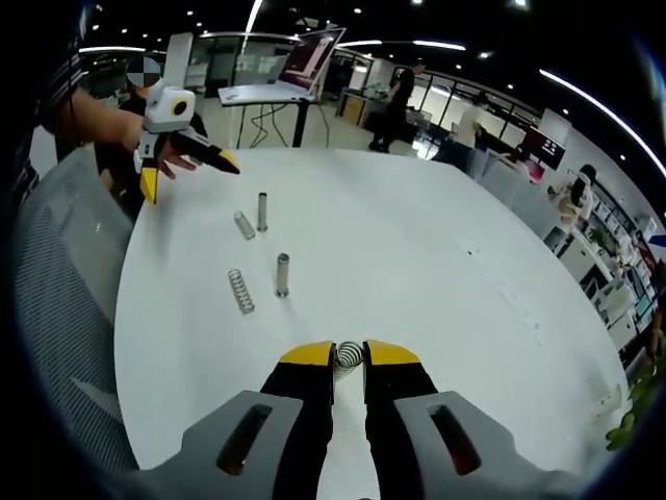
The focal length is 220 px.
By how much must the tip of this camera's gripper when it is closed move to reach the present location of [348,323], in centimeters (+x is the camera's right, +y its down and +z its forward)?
(0.3, 2.1, 10.4)

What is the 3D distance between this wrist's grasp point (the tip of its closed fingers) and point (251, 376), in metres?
0.107

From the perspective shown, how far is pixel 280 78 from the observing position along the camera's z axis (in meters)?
0.641

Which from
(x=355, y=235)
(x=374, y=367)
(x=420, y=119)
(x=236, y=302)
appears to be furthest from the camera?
(x=420, y=119)

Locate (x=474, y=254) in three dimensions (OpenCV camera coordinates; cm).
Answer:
(27.4, 1.5, 40.1)

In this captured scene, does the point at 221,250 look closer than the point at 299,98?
Yes

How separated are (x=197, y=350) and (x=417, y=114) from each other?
18.578ft

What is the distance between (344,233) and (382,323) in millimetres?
157

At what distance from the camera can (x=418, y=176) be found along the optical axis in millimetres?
663

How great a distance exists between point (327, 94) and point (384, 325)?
18.962ft

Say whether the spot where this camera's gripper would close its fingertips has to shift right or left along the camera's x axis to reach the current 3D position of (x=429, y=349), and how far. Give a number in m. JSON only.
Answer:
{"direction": "right", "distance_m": 0.097}

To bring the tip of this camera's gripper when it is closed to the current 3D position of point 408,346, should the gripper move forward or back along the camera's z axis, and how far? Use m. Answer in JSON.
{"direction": "forward", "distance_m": 0.096}

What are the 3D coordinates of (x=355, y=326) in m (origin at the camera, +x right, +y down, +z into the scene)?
(0.014, 0.086, 0.228)

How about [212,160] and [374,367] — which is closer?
[374,367]

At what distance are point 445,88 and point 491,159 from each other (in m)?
4.025

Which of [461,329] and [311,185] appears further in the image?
[311,185]

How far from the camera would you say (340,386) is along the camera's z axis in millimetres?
174

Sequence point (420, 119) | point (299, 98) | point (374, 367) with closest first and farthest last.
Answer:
point (374, 367) → point (299, 98) → point (420, 119)

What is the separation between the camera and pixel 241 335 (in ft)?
0.617

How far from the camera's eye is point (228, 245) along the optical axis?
0.883 feet

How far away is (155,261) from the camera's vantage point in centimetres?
21.2

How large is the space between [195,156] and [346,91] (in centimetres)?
538.6

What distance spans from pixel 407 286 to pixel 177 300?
29.1 cm

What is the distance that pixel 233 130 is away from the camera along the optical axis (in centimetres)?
267.9

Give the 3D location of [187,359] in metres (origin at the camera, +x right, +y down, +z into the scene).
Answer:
(-0.145, 0.106, 0.150)

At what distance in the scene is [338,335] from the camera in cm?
21.6

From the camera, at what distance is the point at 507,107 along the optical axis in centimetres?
316.8
